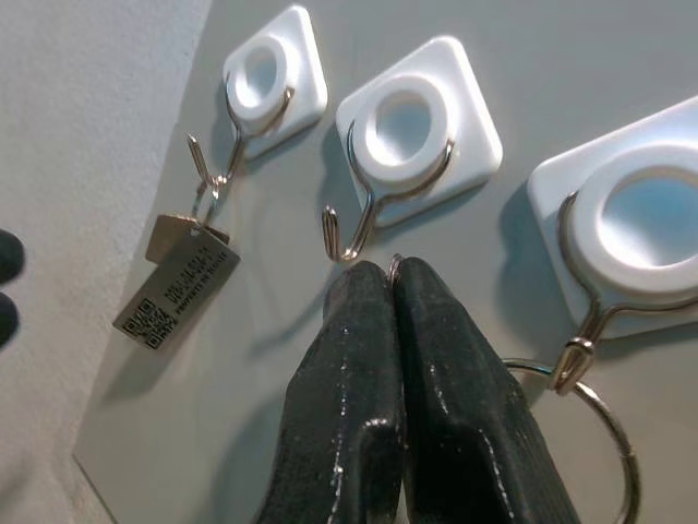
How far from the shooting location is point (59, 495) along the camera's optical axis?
9.26 inches

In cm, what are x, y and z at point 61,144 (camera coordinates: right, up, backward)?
(-16.7, 6.5, -25.6)

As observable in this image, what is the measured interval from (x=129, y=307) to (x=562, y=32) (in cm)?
16.4

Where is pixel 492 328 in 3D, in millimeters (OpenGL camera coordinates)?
(35, -18, -109)

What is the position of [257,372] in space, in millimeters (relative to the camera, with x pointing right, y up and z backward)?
(-32, -40, -154)

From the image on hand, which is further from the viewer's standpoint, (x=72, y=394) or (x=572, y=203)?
(x=72, y=394)

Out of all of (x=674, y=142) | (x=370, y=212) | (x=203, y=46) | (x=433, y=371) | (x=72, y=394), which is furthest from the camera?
(x=72, y=394)

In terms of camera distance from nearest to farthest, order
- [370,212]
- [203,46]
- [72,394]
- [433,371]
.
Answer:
[433,371], [370,212], [203,46], [72,394]

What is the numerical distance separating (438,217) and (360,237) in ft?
0.079

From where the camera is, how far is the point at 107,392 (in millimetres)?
213

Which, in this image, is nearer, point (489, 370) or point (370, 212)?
point (489, 370)

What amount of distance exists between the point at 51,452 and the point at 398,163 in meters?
0.252

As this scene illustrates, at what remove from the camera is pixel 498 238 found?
109mm

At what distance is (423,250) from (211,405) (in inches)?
4.09

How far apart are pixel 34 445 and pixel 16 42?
0.261m

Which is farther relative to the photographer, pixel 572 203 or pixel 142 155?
pixel 142 155

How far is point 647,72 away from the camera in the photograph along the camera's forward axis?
0.093 meters

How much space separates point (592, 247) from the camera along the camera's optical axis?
94 millimetres

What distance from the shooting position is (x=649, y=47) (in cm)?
9.4

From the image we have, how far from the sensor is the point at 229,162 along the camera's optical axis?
16.6cm

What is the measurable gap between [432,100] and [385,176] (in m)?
0.023

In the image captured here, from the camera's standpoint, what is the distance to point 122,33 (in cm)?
22.4

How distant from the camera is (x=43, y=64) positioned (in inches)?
10.83
